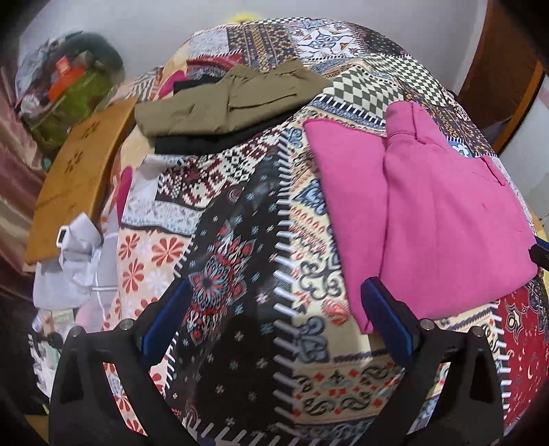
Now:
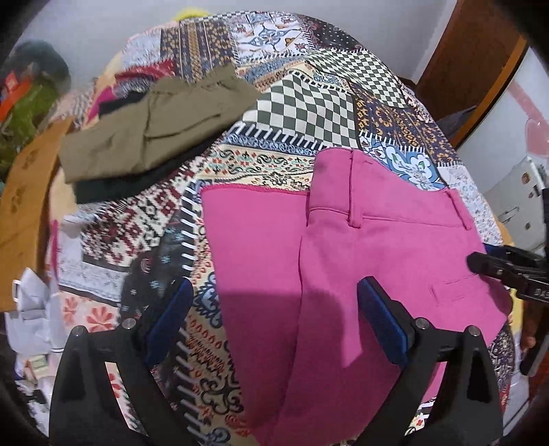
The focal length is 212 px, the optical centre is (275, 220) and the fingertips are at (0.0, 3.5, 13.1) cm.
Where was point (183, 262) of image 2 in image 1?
[280, 181]
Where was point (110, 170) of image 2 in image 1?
[194, 129]
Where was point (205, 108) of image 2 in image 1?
[281, 89]
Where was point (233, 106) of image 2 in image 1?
[305, 90]
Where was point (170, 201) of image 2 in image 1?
[258, 149]
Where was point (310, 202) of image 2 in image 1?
[387, 135]
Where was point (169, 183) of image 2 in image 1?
[254, 141]
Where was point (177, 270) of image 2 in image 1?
[276, 185]
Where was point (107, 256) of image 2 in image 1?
[184, 196]
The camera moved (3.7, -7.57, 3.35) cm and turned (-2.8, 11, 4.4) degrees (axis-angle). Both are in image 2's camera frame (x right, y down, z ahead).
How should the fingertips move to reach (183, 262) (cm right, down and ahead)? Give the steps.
Match in image 1: (280, 181)
Lens distortion: small
Without the rotation = (280, 181) rotated by (2.8, -11, -4.4) degrees = (235, 171)
Shift in y = 171 − 262 = -91 px
Pixels from centre = 171 − 220 = -49 px
Depth = (focal length × move down − pixels from centre × move ahead) ÷ shift = (212 × (-7.57) − (-49) × 3.35) ÷ (-91) = (-1604.84 − (-164.15)) ÷ (-91) = -1440.69 ÷ (-91) = 15.8 cm
Right of the camera ≈ -7.5 cm
Down from the camera ≈ 3.4 cm
Offset = (right, down, depth) − fingertips = (-7.5, 3.4, 15.8) − (0.0, 3.5, 13.1) = (-7.5, -0.1, 2.7) cm
Between the fingers? no
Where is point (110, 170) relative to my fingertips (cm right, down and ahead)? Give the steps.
Match in image 1: (194, 129)
Lens distortion: noticeable, but triangulation still works here
Without the rotation = (194, 129) rotated by (2.8, -11, -4.4) degrees = (132, 115)
Shift in y = 115 − 170 = -55 px
Pixels from centre = 115 − 220 = -105 px
Depth = (focal length × move down − pixels from centre × move ahead) ÷ shift = (212 × (-7.57) − (-105) × 3.35) ÷ (-55) = (-1604.84 − (-351.75)) ÷ (-55) = -1253.09 ÷ (-55) = 22.8 cm
Right of the camera ≈ -23.6 cm
Down from the camera ≈ -7.2 cm
Offset = (right, down, depth) − fingertips = (-23.6, -7.2, 22.8) − (0.0, 3.5, 13.1) = (-23.6, -10.7, 9.7) cm
Between the fingers? no
